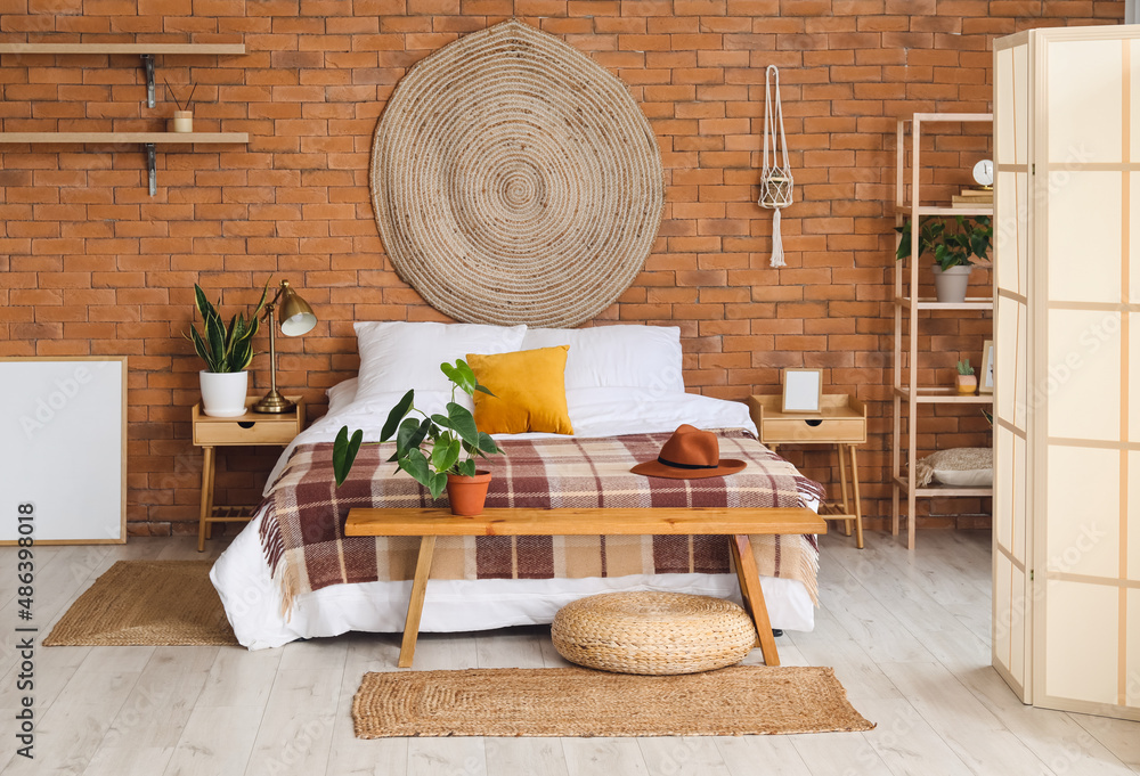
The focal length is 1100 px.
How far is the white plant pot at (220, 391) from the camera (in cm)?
456.2
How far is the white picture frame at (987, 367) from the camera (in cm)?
473.4
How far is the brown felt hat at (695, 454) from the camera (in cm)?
359.4
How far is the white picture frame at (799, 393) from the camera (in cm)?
472.3
